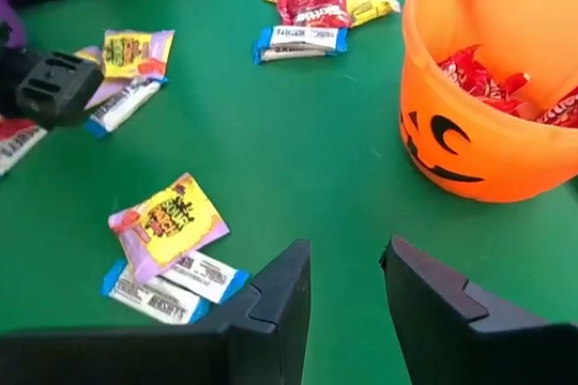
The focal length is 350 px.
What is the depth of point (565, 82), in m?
0.300
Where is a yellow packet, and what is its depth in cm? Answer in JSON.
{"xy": [167, 222], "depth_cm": 30.1}
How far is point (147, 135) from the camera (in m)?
0.350
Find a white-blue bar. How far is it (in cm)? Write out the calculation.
Position in the image: (175, 287)
Endpoints: (145, 314), (163, 279)
Span in the image = sqrt((163 - 145)^2 + (314 - 279)^2) = 39 px
Real span ≈ 2.9 cm
Distance from the camera = focal length * real span / span in the image = 350 * 2.9 / 39 = 26.0 cm
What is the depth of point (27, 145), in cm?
34.6
